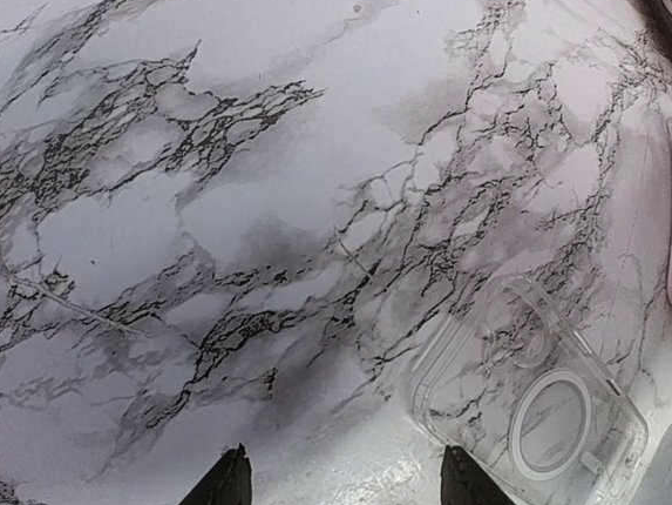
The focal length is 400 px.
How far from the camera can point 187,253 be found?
0.436 ft

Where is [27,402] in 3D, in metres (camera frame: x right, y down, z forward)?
(-0.115, 0.054, 0.109)

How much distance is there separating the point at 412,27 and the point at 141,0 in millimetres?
132

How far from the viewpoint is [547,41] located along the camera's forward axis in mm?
201

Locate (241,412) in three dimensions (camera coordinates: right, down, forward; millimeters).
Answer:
(-33, 56, 128)

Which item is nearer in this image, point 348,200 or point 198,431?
point 198,431

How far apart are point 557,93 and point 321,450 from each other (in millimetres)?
221

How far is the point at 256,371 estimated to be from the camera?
13.2 cm

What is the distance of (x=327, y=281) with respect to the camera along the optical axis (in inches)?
5.64

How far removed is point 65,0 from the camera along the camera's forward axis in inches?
5.30

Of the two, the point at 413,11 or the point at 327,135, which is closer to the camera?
the point at 327,135

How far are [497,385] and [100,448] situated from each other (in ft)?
0.524

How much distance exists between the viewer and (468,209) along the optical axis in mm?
163

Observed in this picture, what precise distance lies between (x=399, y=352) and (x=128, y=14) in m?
0.188

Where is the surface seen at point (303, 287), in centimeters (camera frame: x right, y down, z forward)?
(-1.2, 1.2, 14.1)

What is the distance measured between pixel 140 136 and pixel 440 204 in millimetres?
123

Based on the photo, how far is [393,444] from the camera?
139 millimetres

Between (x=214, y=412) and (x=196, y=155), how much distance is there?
0.093 m

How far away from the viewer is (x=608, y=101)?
0.678 ft

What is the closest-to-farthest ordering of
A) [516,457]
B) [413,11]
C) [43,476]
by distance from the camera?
[43,476]
[516,457]
[413,11]

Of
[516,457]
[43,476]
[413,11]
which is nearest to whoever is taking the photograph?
[43,476]

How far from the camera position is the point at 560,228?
175 millimetres
